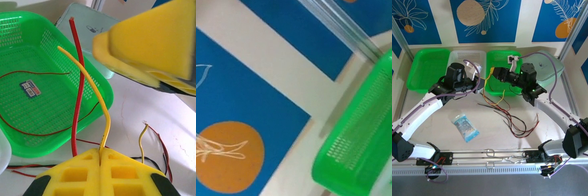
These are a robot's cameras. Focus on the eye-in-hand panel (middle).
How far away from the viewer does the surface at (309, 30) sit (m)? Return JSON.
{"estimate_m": 0.793}
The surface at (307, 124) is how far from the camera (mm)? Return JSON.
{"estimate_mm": 781}
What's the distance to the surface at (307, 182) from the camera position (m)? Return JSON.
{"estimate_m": 0.774}
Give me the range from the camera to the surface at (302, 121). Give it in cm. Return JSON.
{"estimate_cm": 77.7}
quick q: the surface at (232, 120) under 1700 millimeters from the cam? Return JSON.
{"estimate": true}
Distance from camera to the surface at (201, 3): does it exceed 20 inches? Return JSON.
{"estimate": true}
